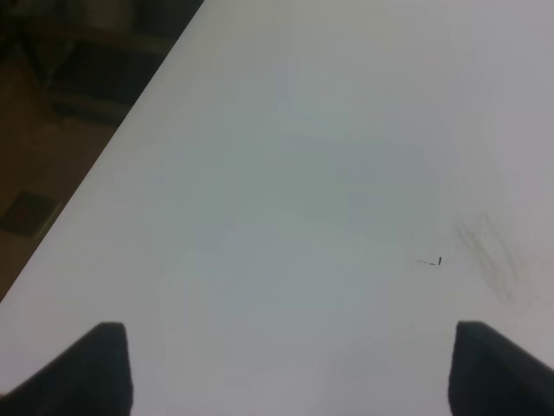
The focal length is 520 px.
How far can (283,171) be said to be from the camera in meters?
0.48

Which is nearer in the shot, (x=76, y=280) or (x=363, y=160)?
(x=76, y=280)

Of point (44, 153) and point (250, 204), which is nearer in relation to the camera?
point (250, 204)

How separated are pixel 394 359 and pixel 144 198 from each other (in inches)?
9.92

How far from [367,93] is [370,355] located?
0.862ft

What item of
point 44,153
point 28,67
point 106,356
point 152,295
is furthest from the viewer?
point 28,67

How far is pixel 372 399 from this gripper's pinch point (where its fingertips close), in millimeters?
270

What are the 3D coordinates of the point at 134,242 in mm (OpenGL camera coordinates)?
(-124, -26, -446)

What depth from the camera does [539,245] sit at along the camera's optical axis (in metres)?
0.42

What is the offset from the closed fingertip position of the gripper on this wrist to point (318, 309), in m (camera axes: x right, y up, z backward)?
(0.026, -0.046, -0.281)

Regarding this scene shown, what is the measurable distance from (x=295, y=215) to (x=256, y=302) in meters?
0.09

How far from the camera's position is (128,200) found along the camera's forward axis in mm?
470

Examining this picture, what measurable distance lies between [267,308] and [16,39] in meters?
1.72

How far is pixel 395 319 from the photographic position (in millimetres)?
397

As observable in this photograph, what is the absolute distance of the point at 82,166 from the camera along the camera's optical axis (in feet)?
4.79

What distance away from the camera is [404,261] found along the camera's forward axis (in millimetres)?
422

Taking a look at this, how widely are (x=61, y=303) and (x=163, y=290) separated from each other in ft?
0.26

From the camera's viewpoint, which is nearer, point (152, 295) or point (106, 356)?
point (106, 356)

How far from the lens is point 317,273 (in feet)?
1.38

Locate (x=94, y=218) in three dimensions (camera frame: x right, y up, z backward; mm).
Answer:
(-163, -7, -461)

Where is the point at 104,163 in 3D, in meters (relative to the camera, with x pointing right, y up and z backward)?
(-0.166, 0.045, -0.494)

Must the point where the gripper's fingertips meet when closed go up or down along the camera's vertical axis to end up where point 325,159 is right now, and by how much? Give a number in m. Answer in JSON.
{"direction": "up", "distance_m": 0.077}

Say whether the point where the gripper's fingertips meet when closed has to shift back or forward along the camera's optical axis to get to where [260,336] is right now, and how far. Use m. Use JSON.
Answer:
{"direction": "forward", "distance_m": 0.272}

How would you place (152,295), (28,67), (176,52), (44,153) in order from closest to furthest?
(152,295)
(176,52)
(44,153)
(28,67)

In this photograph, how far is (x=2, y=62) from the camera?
169.1cm

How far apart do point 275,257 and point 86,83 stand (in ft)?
4.62

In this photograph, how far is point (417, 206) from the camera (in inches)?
17.65
